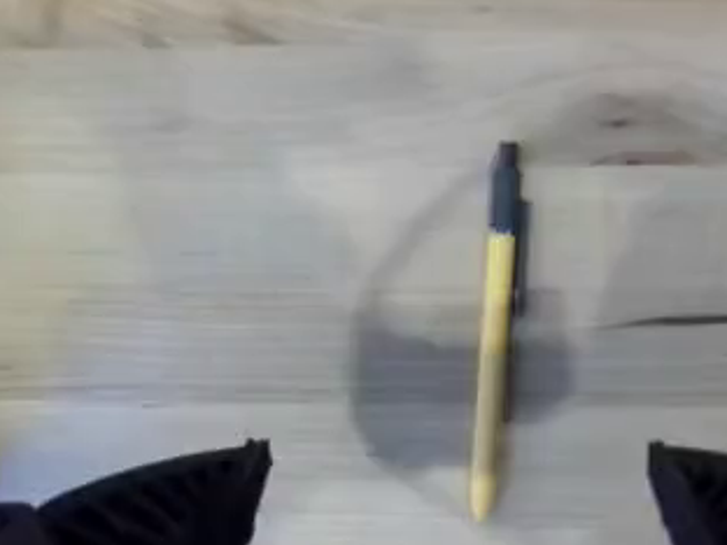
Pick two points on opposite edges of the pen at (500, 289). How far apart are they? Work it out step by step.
True span ≈ 14.4 cm
Opposite edges: (483, 518), (512, 142)
Apparent span = √((512 - 483)² + (518 - 142)²) = 377 px
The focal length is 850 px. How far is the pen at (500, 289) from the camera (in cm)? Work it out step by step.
Distance from the camera = focal length · true span / apparent span = 850 · 14.4 / 377 = 32.5 cm
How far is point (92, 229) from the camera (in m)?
0.336
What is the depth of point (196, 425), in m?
0.347
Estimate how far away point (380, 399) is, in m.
0.340
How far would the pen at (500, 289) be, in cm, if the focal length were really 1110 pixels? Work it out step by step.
Distance from the camera = focal length · true span / apparent span = 1110 · 14.4 / 377 = 42.4 cm
